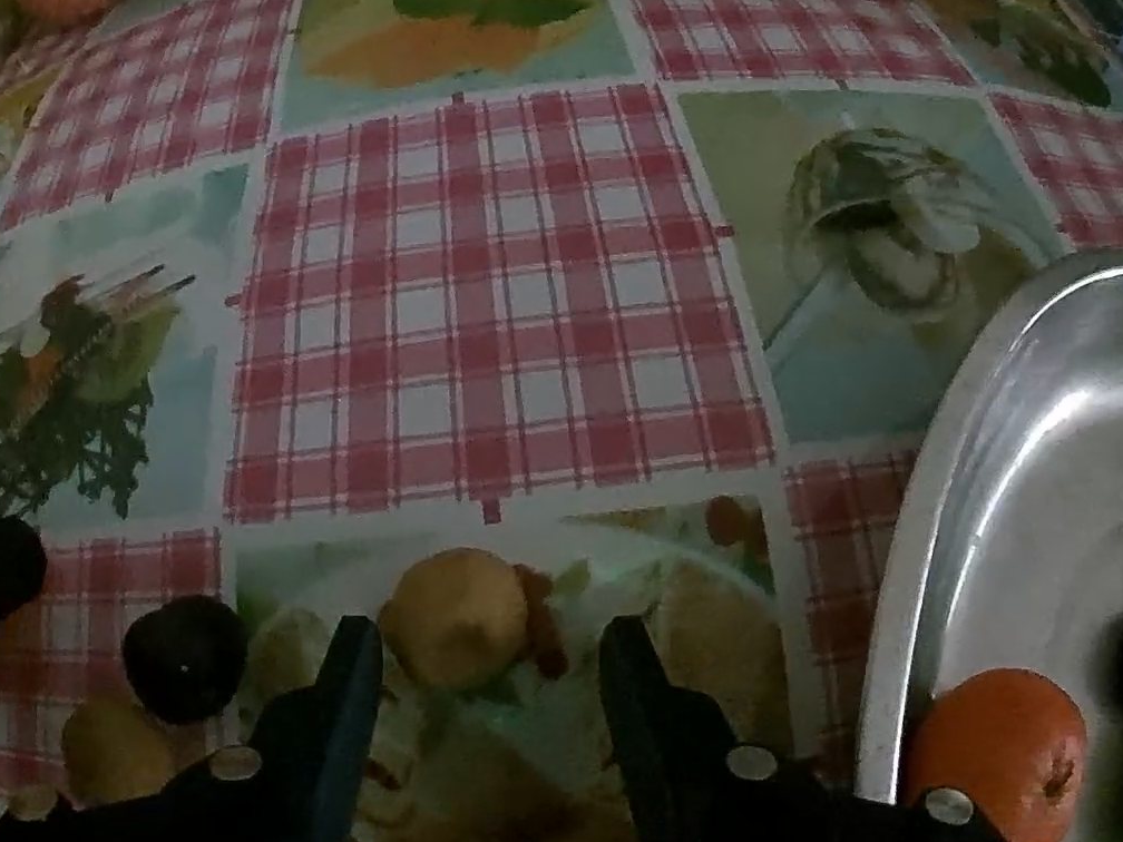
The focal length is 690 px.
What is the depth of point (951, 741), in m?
0.091
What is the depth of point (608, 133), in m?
0.178
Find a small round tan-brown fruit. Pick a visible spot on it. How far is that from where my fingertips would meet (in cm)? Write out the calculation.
Where the fingertips would meet: at (489, 648), depth: about 12.9 cm
Small round tan-brown fruit: at (452, 617), depth: about 11.6 cm
Ahead = object depth - fingertip depth = 11.6 - 12.9 = -1.3 cm
Right of the fingertips: about -0.6 cm
Down from the fingertips: about -0.9 cm
Straight-line distance = sqrt(ahead^2 + right^2 + down^2) = sqrt((-1.3)^2 + (-0.6)^2 + (-0.9)^2) = 1.7 cm
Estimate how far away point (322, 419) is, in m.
0.158
